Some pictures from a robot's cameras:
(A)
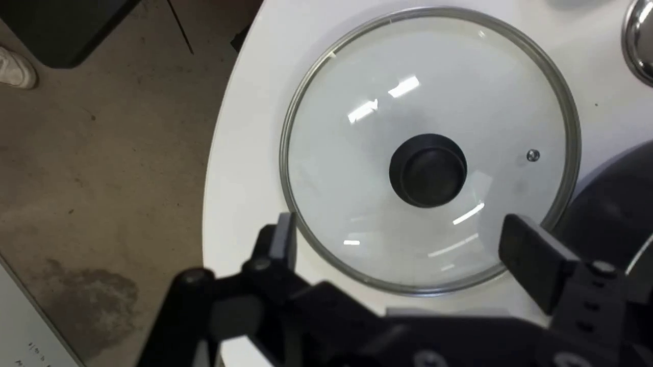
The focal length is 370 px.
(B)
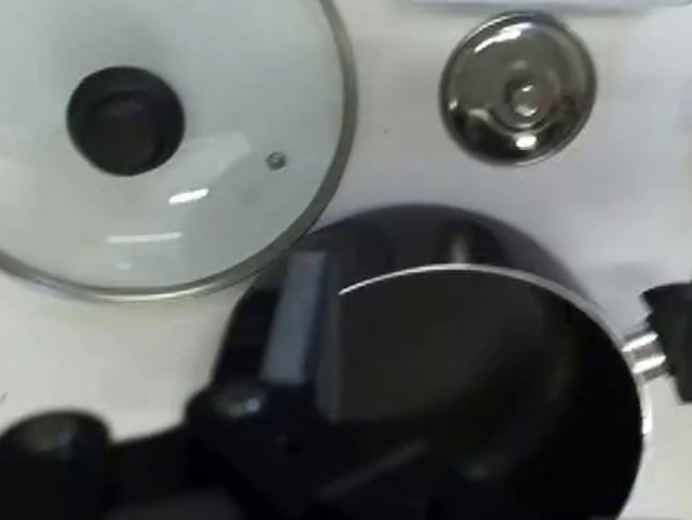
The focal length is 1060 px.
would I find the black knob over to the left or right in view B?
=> Left.
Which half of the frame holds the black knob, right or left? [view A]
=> Right.
